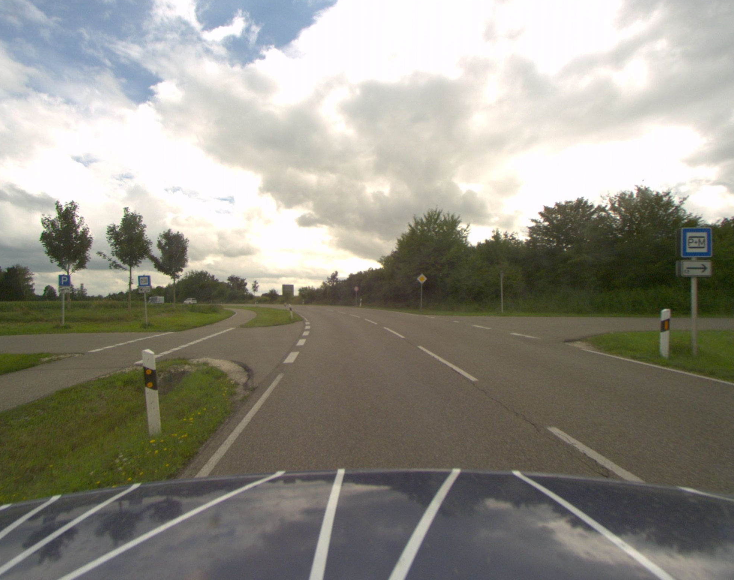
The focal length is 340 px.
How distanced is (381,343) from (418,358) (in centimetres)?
297

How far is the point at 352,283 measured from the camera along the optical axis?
5242cm

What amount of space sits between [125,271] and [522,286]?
90.7 ft

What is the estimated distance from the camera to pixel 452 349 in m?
9.81

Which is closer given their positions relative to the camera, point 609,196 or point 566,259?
point 609,196

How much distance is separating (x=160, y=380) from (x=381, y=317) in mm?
16809

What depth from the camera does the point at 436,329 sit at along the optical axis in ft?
49.0

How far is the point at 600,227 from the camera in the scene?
25.1m

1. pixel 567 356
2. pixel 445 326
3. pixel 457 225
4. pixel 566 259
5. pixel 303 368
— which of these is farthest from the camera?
pixel 457 225

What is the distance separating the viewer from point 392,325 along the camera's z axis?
17474mm

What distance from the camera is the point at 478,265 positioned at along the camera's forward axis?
96.8ft

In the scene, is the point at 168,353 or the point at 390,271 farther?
the point at 390,271

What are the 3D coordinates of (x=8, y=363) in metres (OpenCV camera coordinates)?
(-10.36, 2.11, 9.02)

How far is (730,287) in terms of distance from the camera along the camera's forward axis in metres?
21.2

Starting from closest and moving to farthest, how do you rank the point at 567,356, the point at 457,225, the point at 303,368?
the point at 303,368 → the point at 567,356 → the point at 457,225

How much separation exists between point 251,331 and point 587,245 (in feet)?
74.8

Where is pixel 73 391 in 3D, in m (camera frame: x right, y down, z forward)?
(-6.00, 2.07, 6.46)

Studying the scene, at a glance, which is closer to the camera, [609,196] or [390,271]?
[609,196]

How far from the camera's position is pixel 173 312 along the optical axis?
26.9m

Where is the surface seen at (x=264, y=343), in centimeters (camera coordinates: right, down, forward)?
(-392, 203, 1256)

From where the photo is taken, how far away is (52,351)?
1121 cm

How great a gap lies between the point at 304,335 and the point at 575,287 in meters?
21.9

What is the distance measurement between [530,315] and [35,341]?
24.9 m
